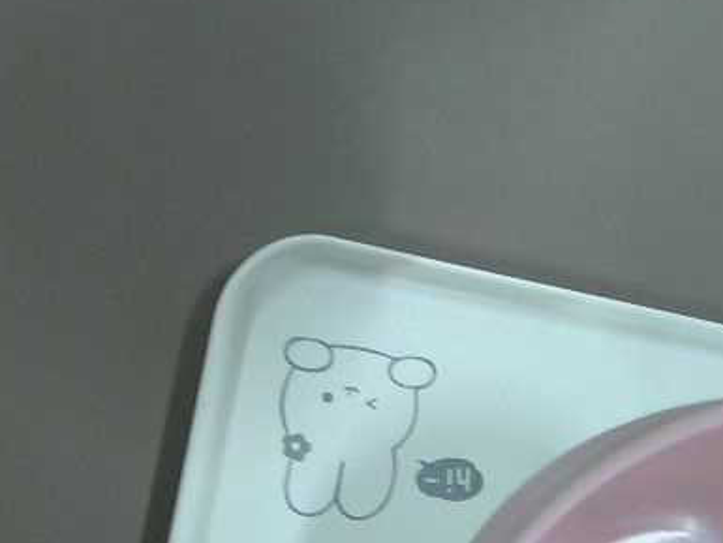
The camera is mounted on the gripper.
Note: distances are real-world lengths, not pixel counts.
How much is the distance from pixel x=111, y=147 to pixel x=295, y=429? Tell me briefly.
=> Roughly 4.5 in in a straight line.
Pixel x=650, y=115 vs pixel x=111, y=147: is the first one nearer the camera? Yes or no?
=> No.
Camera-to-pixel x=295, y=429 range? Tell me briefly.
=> About 12.2 in from the camera.
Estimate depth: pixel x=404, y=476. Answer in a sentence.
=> It's 12.7 in away.
